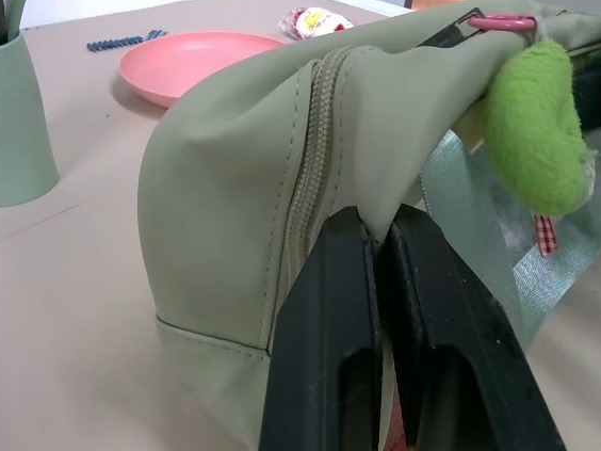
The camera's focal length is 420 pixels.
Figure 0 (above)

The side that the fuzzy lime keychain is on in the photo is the right.
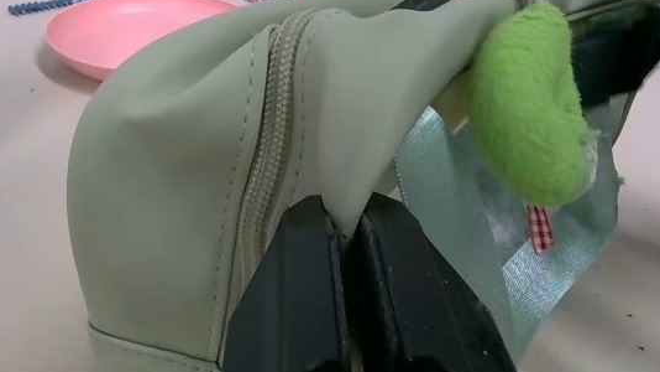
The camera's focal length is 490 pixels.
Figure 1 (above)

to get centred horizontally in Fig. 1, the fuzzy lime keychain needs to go left.
